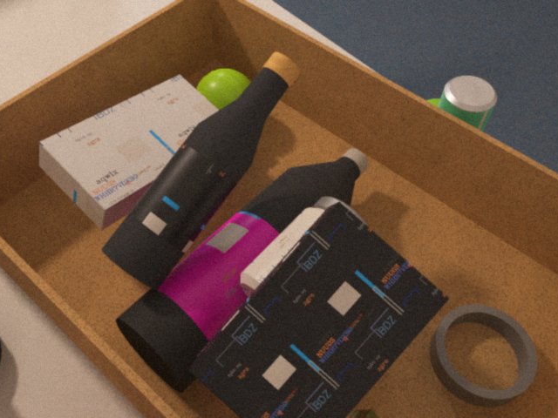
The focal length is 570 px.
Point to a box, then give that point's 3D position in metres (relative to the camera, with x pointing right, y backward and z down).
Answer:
(319, 325), at (0.027, -0.388, 0.079)

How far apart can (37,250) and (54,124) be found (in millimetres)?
144

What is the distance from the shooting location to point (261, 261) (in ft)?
1.546

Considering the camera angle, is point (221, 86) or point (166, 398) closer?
point (166, 398)

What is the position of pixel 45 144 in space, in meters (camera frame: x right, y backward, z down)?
(-0.218, -0.527, -0.060)

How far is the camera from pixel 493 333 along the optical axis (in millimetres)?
576

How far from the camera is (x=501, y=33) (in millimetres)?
1932

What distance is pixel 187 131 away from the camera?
596mm

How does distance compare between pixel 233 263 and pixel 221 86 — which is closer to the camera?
pixel 233 263

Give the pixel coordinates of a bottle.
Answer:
(197, 179)

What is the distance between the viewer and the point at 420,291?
1.282ft

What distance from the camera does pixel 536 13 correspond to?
2002 mm

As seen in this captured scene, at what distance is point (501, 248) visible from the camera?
0.636 metres

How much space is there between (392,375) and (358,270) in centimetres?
20.3

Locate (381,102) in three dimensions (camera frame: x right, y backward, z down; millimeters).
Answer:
(113, -635, -118)

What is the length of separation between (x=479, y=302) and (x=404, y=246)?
0.095 m

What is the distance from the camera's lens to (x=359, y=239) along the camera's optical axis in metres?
0.391

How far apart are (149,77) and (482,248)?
0.449 meters
